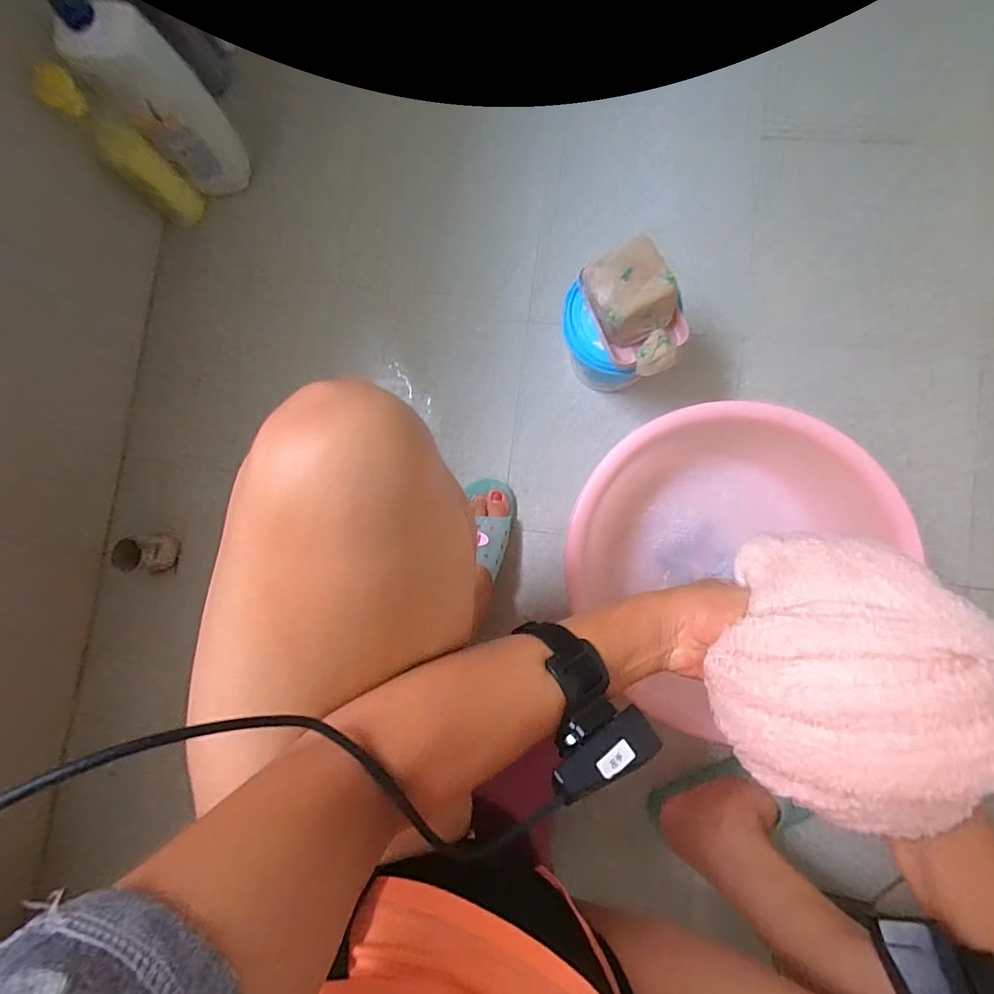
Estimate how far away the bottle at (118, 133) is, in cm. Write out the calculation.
Endpoints: (32, 69), (203, 218)
Real size ≈ 30.7 cm
Apparent size = √((203 − 32)² + (218 − 69)²) = 227 px
Focal length ≈ 480 px
Distance from the camera = focal length × real size / apparent size = 480 × 30.7 / 227 = 64.9 cm
